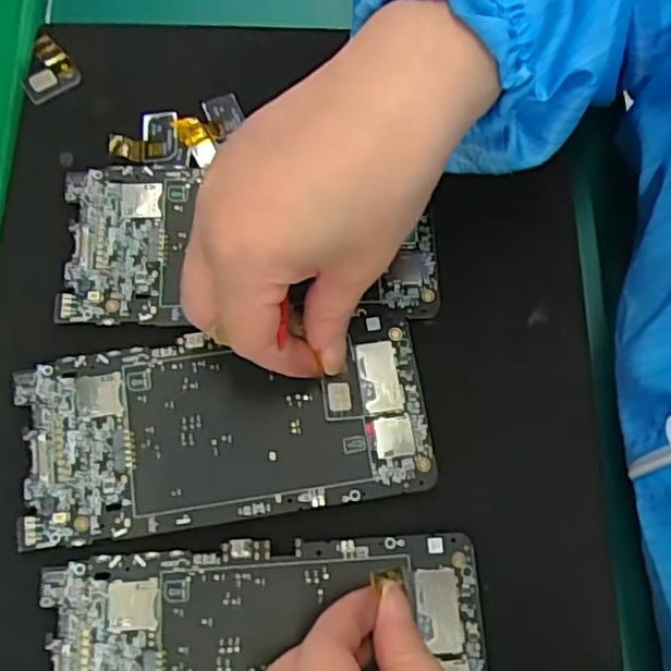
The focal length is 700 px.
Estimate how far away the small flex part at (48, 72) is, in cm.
33.2
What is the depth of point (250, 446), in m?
0.271
